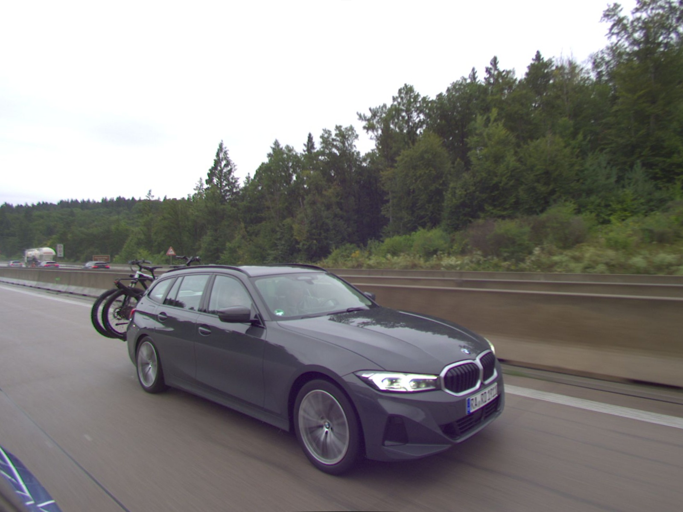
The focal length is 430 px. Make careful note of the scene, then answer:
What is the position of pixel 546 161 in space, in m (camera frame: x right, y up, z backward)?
(20.48, 9.15, -42.33)

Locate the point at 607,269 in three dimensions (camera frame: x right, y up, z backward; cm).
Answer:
(1511, -71, -2404)

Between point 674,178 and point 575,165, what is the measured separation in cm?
1370

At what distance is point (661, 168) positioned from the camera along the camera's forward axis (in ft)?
137

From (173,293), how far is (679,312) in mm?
6563

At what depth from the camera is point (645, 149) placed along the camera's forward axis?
4320 cm

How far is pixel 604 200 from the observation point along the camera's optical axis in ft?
130

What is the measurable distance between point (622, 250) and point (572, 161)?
22.8 m

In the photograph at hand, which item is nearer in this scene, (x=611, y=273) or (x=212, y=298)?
(x=212, y=298)

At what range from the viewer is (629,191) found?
42.8m

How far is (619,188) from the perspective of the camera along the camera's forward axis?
129 ft

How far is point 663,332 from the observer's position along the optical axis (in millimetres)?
4853

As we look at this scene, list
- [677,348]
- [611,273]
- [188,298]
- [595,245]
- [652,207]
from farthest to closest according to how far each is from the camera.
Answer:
[652,207], [595,245], [611,273], [188,298], [677,348]

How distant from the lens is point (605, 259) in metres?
23.3

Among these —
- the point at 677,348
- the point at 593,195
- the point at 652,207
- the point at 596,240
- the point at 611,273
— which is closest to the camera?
the point at 677,348

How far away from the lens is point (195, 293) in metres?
6.62

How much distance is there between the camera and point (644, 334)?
4.98m

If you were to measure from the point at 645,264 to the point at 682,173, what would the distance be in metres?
26.4

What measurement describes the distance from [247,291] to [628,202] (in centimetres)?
4121

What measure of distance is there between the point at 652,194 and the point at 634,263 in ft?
80.7

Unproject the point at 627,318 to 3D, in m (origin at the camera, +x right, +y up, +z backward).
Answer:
(3.45, -0.74, -5.11)

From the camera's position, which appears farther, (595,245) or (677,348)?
(595,245)

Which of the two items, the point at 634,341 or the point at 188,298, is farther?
the point at 188,298
